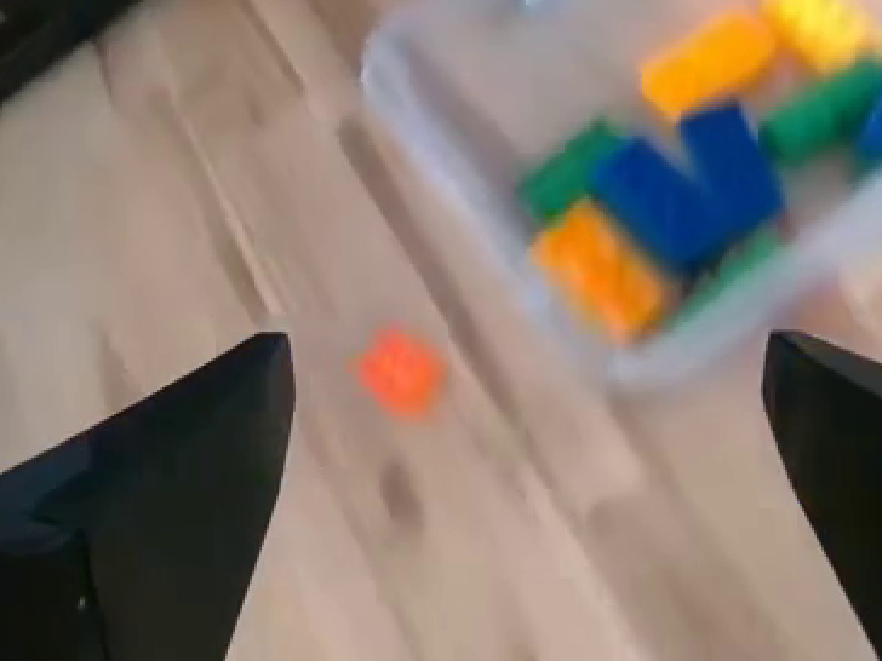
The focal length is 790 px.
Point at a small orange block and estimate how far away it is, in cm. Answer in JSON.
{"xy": [611, 284], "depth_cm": 39.4}
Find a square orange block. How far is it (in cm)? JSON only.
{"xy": [827, 30], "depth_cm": 40.4}
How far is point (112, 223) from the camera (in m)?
0.535
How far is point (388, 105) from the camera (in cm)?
49.9
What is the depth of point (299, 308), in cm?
46.1
